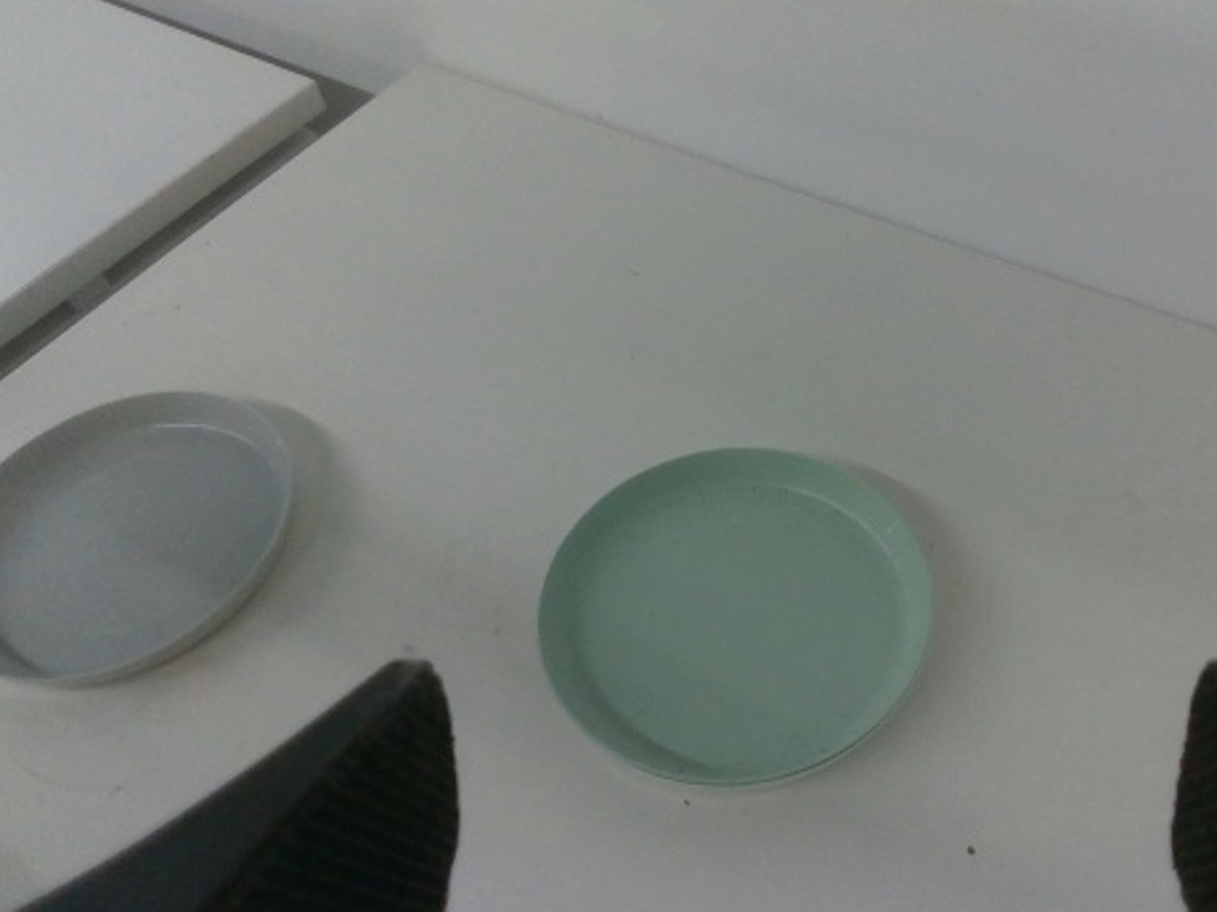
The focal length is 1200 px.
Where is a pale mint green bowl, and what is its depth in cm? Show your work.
Location: (733, 616)
Edge pixels: (539, 617), (931, 617)
Apparent span = 931 - 539 = 392 px
Physical span: about 18.5 cm
Distance from the camera = focal length * physical span / apparent span = 1200 * 18.5 / 392 = 56.6 cm
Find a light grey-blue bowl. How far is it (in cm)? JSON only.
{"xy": [110, 534], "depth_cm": 64.4}
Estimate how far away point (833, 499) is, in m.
0.616
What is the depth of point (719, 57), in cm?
74.5
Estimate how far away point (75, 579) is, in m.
0.627
